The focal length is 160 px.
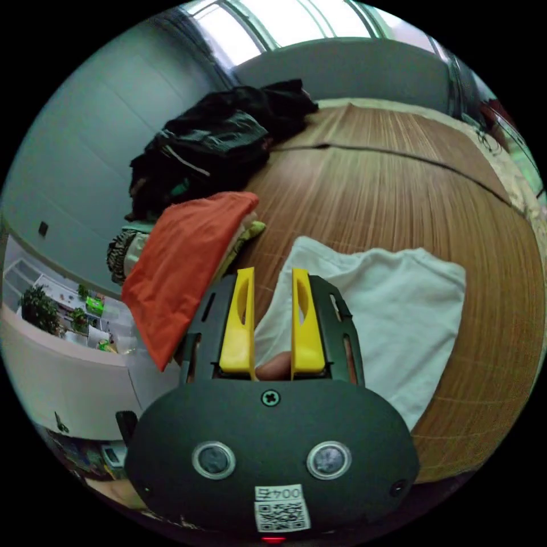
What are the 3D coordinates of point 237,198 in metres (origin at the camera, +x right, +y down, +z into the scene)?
(-0.085, -0.178, 0.327)

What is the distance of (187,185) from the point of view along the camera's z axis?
48.8 centimetres

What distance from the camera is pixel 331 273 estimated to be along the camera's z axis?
9.60 inches

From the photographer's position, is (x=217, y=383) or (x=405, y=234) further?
(x=405, y=234)

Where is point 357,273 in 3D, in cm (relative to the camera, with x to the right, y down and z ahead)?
(12.9, -0.7, 23.0)

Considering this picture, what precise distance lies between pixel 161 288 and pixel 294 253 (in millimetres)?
312

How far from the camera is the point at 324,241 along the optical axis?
0.289m

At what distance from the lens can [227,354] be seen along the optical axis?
6.4 cm

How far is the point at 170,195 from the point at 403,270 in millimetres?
753

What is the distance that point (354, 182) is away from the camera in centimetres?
31.3

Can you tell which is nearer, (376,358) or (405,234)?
(376,358)

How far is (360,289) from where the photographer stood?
221 mm

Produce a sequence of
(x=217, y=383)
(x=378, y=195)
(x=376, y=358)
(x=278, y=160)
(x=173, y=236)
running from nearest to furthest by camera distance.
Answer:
(x=217, y=383) < (x=376, y=358) < (x=378, y=195) < (x=173, y=236) < (x=278, y=160)

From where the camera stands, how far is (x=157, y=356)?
0.864 ft

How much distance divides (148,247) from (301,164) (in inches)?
20.22

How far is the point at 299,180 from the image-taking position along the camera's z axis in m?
0.379

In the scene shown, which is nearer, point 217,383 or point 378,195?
point 217,383

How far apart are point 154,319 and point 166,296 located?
0.066m

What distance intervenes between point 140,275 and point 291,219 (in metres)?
0.440

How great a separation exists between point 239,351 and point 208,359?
0.014 meters

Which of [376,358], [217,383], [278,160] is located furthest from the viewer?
[278,160]

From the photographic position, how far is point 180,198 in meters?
0.505

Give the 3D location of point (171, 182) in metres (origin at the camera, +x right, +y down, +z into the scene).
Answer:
(-0.413, -0.375, 0.482)
